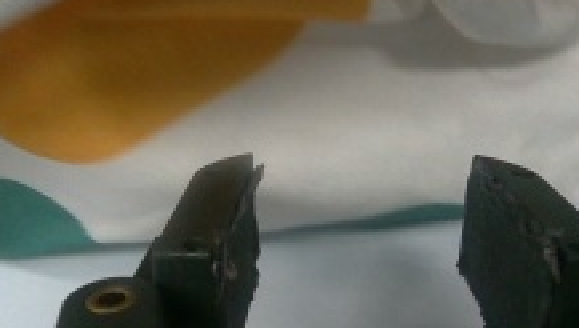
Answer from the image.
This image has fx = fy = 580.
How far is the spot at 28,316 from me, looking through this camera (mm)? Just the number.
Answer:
159
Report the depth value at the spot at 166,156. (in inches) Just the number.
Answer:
6.0
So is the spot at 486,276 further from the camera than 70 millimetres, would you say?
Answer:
yes
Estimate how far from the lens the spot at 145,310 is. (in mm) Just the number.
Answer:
67
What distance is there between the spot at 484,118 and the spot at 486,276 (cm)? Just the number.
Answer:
8.2
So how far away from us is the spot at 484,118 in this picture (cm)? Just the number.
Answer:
16.3
